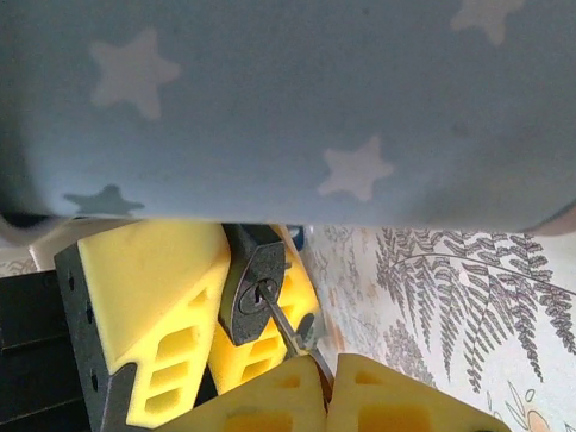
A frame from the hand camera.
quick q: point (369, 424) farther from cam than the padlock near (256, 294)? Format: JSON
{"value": false}
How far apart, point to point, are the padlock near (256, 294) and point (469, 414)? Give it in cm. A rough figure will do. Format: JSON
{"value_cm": 6}
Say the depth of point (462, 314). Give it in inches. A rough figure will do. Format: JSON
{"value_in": 6}
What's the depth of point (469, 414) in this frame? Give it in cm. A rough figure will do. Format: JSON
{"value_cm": 7}
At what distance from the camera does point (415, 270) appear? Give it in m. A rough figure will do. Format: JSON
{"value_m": 0.20}
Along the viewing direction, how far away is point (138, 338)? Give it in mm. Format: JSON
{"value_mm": 106}
